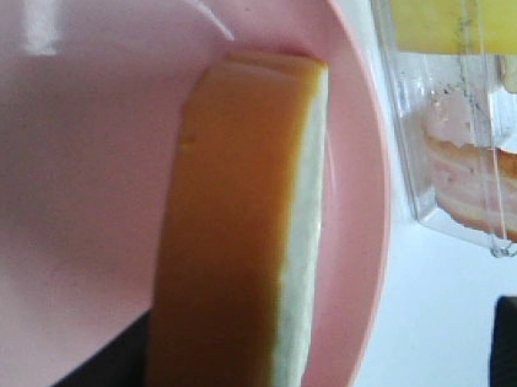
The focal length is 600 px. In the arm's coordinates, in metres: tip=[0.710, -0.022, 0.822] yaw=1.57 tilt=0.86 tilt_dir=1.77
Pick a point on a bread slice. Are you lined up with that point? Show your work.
Bread slice: pixel (233, 295)
Going straight down, the gripper lands at: (108, 245)
Gap right in the image ≈ -0.037 m, after correcting for the viewing angle (in raw pixels, the point is right of the landing spot)
Gap up in the image ≈ 0.025 m, after correcting for the viewing angle (in raw pixels, the point is below the landing spot)
Image right, in the arm's axes = (cos(yaw), sin(yaw)) = (cos(1.57), sin(1.57)) = (0.001, 1.000)
Image up, in the arm's axes = (-sin(yaw), cos(yaw)) = (-1.000, 0.001)
Move = gap right × image right + gap up × image up = -0.037 × (0.001, 1.000) + 0.025 × (-1.000, 0.001) = (-0.025, -0.037) m
New position = tip + move = (0.710, -0.022) + (-0.025, -0.037) = (0.685, -0.059) m
Distance to move = √((-0.025)² + (-0.037)²) = 0.045 m
Lined up (within 0.02 m)? 0.045 ≥ 0.02, so no
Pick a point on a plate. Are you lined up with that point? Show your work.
Plate: pixel (89, 21)
Going straight down, the gripper lands at: (108, 245)
Gap right in the image ≈ -0.001 m
Gap up in the image ≈ 0.063 m
Image right, in the arm's axes = (cos(yaw), sin(yaw)) = (cos(1.57), sin(1.57)) = (0.001, 1.000)
Image up, in the arm's axes = (-sin(yaw), cos(yaw)) = (-1.000, 0.001)
Move = gap right × image right + gap up × image up = -0.001 × (0.001, 1.000) + 0.063 × (-1.000, 0.001) = (-0.063, -0.001) m
New position = tip + move = (0.710, -0.022) + (-0.063, -0.001) = (0.647, -0.023) m
Distance to move = √((-0.063)² + (-0.001)²) = 0.063 m
Lined up (within 0.02 m)? 0.063 ≥ 0.02, so no
